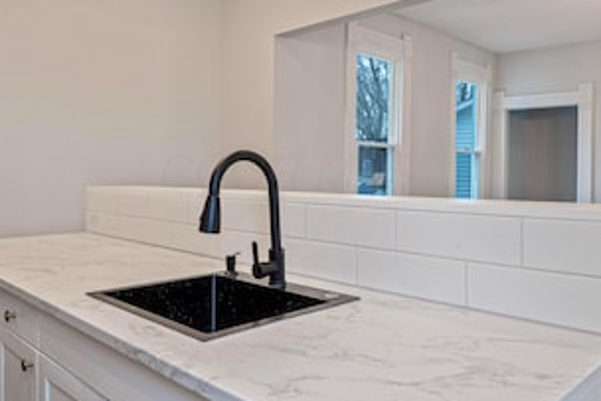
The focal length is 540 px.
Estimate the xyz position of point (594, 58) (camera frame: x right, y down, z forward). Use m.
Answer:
(2.97, -1.46, 5.48)

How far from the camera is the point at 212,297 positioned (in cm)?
175

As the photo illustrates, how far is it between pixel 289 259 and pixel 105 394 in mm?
700

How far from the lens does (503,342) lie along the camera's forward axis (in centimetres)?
110

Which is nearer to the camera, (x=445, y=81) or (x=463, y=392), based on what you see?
(x=463, y=392)

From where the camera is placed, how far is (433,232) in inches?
53.9

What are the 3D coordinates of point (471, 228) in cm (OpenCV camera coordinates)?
(40, 6, 130)

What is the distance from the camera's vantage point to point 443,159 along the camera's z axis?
17.6 ft

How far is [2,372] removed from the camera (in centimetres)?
165

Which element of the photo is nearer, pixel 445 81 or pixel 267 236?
pixel 267 236

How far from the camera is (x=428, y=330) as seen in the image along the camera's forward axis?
1.17 metres

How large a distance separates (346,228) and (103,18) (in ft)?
9.38

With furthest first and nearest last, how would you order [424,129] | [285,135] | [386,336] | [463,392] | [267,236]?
1. [424,129]
2. [285,135]
3. [267,236]
4. [386,336]
5. [463,392]

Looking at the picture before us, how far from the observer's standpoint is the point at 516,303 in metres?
1.24

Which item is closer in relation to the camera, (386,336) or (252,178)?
(386,336)

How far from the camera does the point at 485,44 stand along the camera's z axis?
18.9 feet

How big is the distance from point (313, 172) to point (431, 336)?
10.3 feet

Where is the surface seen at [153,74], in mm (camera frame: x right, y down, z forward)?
(-1097, -948, 3940)

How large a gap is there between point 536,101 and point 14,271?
5549mm

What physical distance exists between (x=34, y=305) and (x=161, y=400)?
24.7 inches

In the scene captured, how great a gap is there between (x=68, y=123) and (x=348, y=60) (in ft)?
7.18

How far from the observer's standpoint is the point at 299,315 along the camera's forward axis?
128 centimetres

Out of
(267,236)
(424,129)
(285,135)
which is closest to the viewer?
(267,236)
